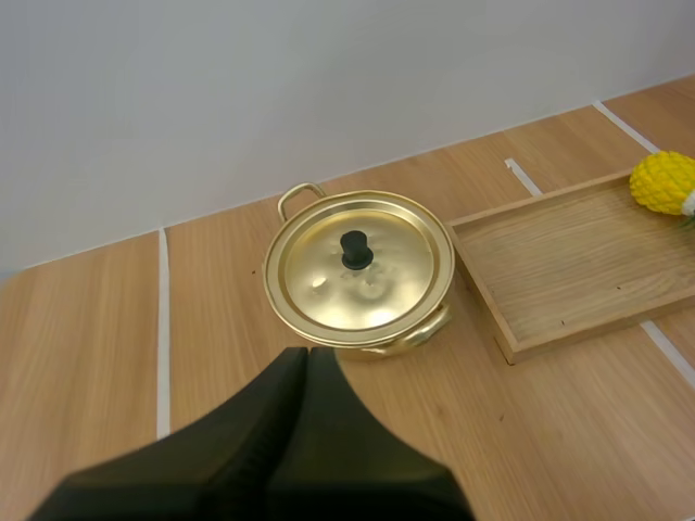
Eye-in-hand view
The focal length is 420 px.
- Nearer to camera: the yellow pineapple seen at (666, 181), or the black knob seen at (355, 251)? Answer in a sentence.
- The black knob is closer to the camera.
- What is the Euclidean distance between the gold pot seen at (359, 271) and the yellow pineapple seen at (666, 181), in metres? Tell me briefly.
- Estimated: 0.312 m.
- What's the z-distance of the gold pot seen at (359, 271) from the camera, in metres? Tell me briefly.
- Around 0.362 m.
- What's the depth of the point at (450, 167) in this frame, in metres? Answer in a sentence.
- It's 0.542 m away.
